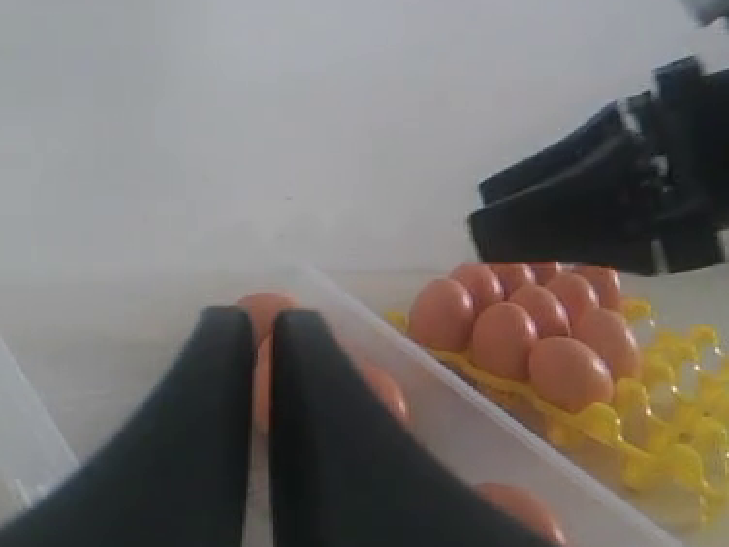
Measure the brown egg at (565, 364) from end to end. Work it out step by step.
Real size ≈ 4.6 cm
Edges: (554, 336), (582, 408)
Size in pixels = √((582 − 554)² + (408 − 336)²) = 77 px
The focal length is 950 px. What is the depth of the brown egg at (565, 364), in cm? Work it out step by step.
Distance = focal length × real size / size in pixels = 950 × 4.6 / 77 = 56.8 cm
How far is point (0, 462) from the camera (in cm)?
48.3
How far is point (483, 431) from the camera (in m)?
0.523
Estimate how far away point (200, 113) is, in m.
0.677
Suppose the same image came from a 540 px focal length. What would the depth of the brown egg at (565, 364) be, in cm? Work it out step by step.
Distance = focal length × real size / size in pixels = 540 × 4.6 / 77 = 32.3 cm
